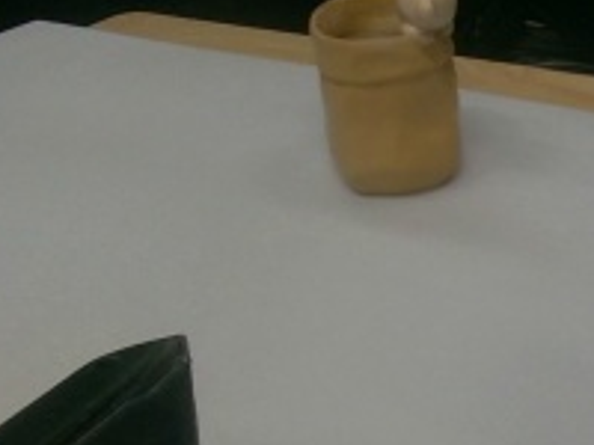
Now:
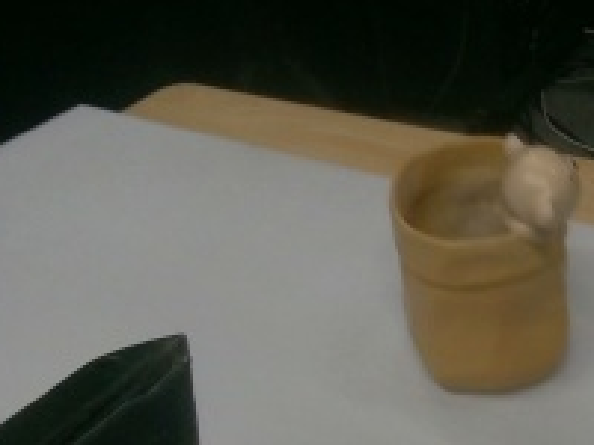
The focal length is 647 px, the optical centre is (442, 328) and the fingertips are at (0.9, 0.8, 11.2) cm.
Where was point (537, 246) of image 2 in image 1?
[424, 48]
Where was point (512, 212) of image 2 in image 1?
[404, 17]
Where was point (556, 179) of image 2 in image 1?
out of view
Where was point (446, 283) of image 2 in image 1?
[354, 80]
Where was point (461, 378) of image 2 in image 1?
[370, 175]
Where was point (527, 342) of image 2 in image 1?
[423, 145]
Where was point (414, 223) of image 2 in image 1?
[328, 34]
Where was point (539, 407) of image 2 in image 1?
[438, 204]
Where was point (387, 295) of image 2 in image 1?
[316, 140]
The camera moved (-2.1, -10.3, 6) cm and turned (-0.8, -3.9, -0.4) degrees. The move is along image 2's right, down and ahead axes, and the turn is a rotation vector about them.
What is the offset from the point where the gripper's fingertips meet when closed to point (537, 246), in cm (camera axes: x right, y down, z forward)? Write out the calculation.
Match in image 1: (424, 48)
Lens distortion: small
With the camera's turn undone = (424, 48) rotated by (0.8, 3.9, 0.4) degrees = (470, 37)
Parallax in y = 37 − 246 = -209 px
Pixels from centre = 37 − 328 = -291 px
Depth = (focal length × move down − pixels from centre × move ahead) / parallax = (647 × (-10.3) − (-291) × 6) / (-209) = (-6664.1 − (-1746)) / (-209) = -4918.1 / (-209) = 23.5 cm
Right of the camera = (x − centre x) × depth / focal length = (537 − 442) × 23.5 / 647 = 3.5 cm
Down from the camera = (y − centre y) × depth / focal length = (246 − 328) × 23.5 / 647 = -3.0 cm
Offset = (right, down, depth) − fingertips = (3.5, -3.0, 23.5) − (0.9, 0.8, 11.2) = (2.6, -3.8, 12.3) cm
If I closed now, would that point be between the fingertips? no
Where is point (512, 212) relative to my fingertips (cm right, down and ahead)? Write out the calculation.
Match in image 1: (404, 17)
Lens distortion: small
With the camera's turn undone = (404, 17) rotated by (0.8, 3.9, 0.4) degrees = (450, 6)
Parallax in y = 6 − 212 = -206 px
Pixels from centre = 6 − 328 = -322 px
Depth = (focal length × move down − pixels from centre × move ahead) / parallax = (647 × (-10.3) − (-322) × 6) / (-206) = (-6664.1 − (-1932)) / (-206) = -4732.1 / (-206) = 23.0 cm
Right of the camera = (x − centre x) × depth / focal length = (512 − 442) × 23.0 / 647 = 2.5 cm
Down from the camera = (y − centre y) × depth / focal length = (212 − 328) × 23.0 / 647 = -4.1 cm
Offset = (right, down, depth) − fingertips = (2.5, -4.1, 23.0) − (0.9, 0.8, 11.2) = (1.6, -4.9, 11.8) cm
If I closed now, would that point be between the fingertips? no
